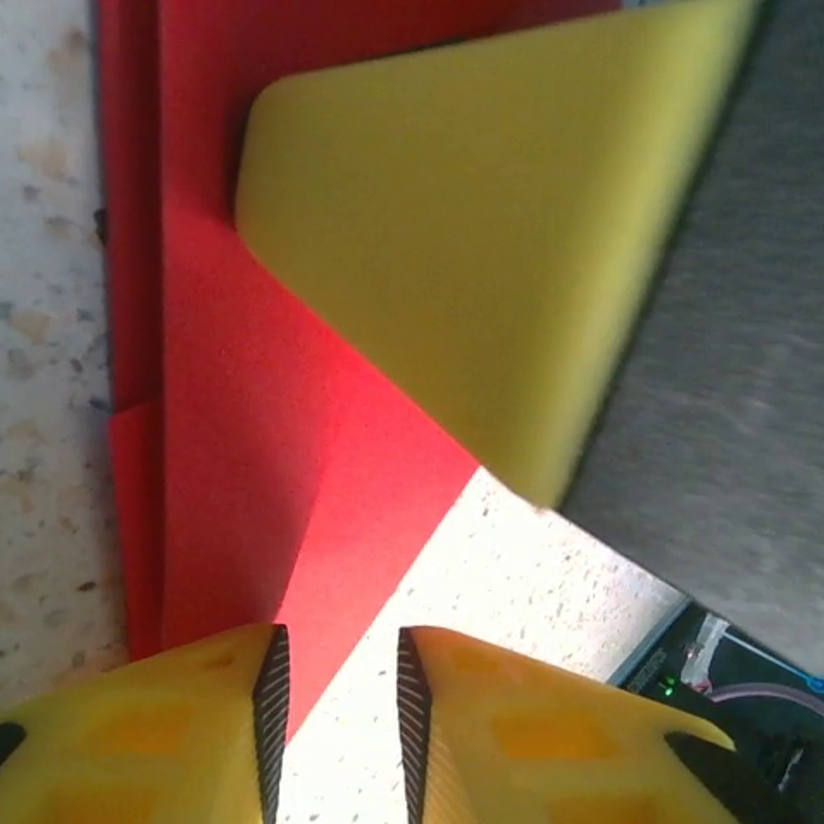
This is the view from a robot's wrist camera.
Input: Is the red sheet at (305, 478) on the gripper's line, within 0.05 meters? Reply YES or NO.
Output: YES
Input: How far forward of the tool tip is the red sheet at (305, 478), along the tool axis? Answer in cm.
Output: 1.2
